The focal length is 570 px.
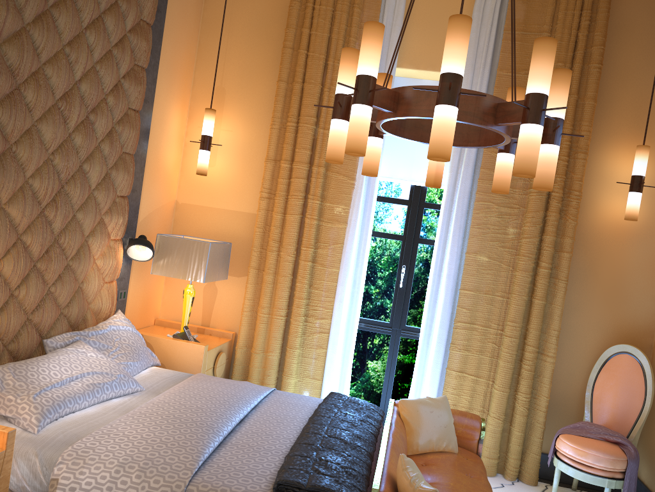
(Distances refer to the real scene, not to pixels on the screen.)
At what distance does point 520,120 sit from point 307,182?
240 centimetres

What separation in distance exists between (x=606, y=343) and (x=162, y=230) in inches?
142

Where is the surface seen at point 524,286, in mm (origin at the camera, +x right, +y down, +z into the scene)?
(1445, 206, 4166)

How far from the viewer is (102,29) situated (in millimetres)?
3295

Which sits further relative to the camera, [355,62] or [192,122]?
[192,122]

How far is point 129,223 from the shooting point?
403 centimetres

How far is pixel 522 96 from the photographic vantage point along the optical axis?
285 cm

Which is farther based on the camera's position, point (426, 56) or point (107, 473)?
point (426, 56)

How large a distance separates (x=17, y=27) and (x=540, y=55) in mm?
2353

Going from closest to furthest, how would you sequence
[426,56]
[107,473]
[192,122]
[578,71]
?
1. [107,473]
2. [578,71]
3. [426,56]
4. [192,122]

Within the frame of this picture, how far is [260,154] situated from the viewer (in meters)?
4.71

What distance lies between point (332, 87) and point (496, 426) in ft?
9.34

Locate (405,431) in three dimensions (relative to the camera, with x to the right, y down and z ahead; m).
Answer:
(0.46, 1.02, 3.33)

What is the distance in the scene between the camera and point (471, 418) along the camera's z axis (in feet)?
11.8

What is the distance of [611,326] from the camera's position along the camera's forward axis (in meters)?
4.28

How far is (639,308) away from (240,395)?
119 inches

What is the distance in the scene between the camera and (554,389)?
436cm

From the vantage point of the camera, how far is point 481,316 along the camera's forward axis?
4303mm

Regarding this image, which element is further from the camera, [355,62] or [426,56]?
[426,56]

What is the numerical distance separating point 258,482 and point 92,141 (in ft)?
7.22

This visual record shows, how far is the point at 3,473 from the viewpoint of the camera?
7.00 ft

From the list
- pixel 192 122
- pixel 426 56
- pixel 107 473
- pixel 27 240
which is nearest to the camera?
pixel 107 473

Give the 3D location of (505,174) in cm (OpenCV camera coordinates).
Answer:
(89, -42, 286)
